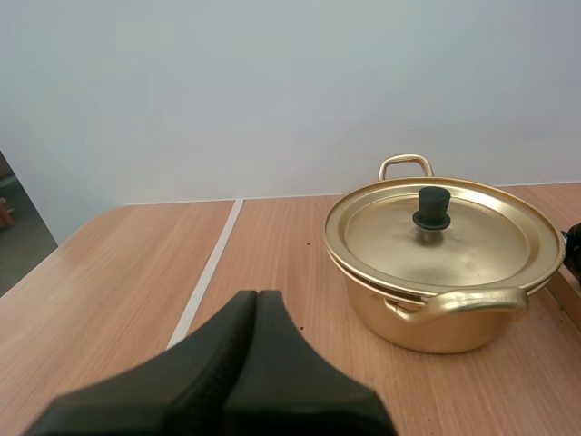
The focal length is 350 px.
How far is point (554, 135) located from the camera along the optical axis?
42.7 centimetres

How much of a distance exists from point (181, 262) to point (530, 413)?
1.089 feet

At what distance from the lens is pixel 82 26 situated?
0.406 m

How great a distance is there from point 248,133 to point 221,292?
0.706ft

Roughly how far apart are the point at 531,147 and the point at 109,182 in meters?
0.575

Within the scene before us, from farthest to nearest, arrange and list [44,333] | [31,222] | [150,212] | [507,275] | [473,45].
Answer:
[31,222]
[150,212]
[473,45]
[44,333]
[507,275]

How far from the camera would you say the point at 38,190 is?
0.532m

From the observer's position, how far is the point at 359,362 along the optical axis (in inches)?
10.18

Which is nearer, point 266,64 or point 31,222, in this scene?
point 266,64

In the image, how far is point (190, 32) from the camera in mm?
400

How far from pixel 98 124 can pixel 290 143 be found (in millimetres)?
258

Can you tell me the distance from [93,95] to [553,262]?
0.513 metres

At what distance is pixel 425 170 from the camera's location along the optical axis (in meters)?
0.353

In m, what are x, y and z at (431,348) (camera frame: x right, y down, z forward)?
(0.095, 0.093, 0.249)

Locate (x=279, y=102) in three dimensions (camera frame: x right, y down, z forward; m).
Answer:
(-0.022, -0.142, 0.434)

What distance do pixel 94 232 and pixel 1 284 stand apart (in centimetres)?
163.2

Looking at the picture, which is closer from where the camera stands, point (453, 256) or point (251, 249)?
point (453, 256)

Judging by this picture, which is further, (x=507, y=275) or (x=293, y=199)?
(x=293, y=199)

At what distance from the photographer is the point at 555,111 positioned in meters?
0.412

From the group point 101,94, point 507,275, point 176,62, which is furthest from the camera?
point 101,94

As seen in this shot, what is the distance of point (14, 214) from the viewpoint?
2.295m

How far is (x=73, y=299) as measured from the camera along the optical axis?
0.354m

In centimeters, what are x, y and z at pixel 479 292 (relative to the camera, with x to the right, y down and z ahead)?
(9.5, 4.0, 18.3)
